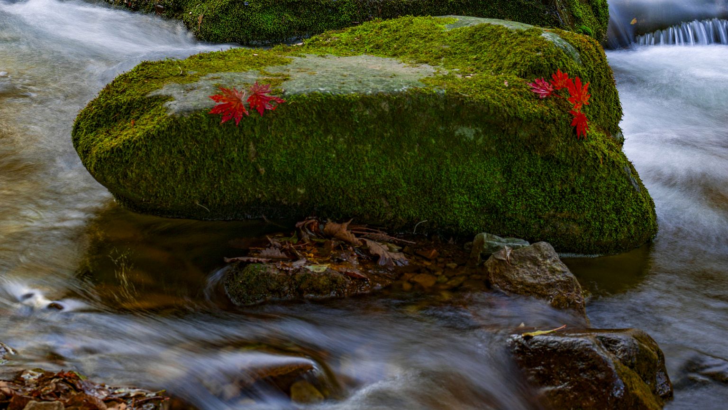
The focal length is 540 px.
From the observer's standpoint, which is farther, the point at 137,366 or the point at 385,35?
the point at 385,35

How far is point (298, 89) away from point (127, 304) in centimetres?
205

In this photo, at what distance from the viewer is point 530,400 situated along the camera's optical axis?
3213 mm

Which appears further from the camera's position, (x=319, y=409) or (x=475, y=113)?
(x=475, y=113)

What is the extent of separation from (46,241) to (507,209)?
380cm

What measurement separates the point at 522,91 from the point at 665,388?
247 centimetres

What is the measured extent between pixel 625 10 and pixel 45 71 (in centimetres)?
1110

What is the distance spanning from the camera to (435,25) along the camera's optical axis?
19.6ft

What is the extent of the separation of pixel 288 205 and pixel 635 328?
2.77 metres

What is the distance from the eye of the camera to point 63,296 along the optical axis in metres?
3.78

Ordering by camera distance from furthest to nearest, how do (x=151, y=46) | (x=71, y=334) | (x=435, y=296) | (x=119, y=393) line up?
(x=151, y=46), (x=435, y=296), (x=71, y=334), (x=119, y=393)

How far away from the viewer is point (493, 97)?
14.5 ft

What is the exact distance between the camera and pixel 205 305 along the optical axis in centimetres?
390

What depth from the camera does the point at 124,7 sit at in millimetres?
9039

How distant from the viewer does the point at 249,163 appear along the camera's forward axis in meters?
4.34

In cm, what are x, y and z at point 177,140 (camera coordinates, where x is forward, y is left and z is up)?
(418, 144, 50)

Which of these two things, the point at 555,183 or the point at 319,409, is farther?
the point at 555,183

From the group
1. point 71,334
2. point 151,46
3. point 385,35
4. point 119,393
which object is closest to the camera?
point 119,393

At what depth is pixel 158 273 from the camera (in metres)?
4.15

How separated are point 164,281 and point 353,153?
1.76m

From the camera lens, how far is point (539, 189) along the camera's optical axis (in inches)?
180

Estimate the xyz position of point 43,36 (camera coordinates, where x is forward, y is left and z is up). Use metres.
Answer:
(8.10, 4.78, 2.51)

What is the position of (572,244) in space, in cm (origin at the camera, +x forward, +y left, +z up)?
(472, -181, -34)
